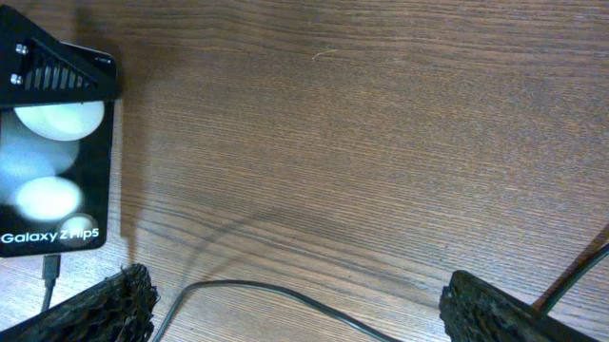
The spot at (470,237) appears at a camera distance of 0.21 metres.
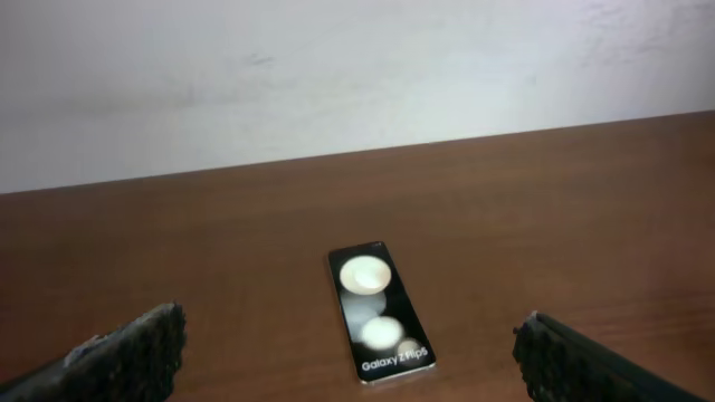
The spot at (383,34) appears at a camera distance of 0.54 metres.
